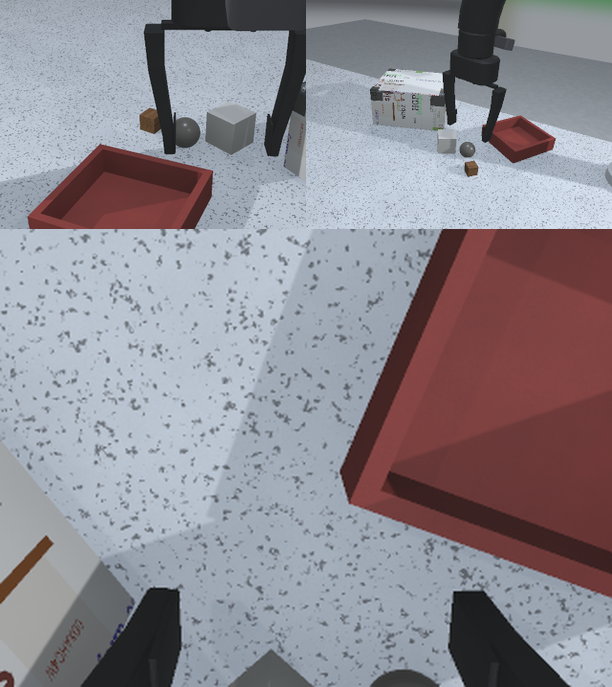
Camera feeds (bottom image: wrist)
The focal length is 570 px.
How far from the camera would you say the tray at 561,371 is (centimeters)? I'd estimate 17.7 cm.
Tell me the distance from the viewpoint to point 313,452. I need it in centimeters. About 18.5 cm.
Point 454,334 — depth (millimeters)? The depth is 172 mm.
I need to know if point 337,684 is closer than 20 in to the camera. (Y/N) Y.
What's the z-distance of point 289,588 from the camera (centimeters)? It's roughly 20.0 cm from the lens.
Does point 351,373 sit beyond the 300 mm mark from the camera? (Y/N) N.
